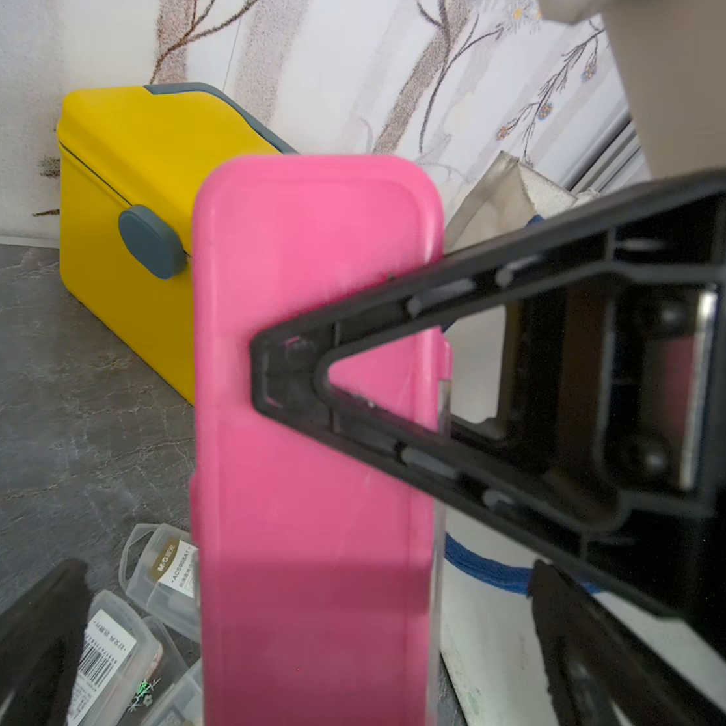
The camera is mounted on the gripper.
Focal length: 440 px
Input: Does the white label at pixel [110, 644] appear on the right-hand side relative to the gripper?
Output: No.
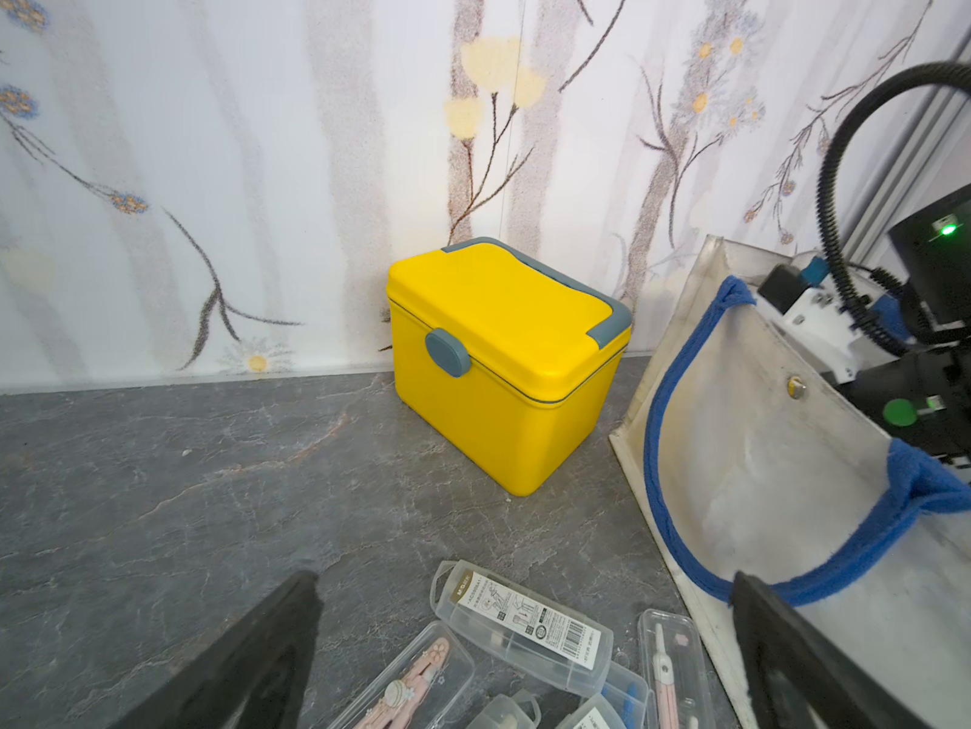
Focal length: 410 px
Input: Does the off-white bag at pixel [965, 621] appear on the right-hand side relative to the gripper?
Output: Yes.
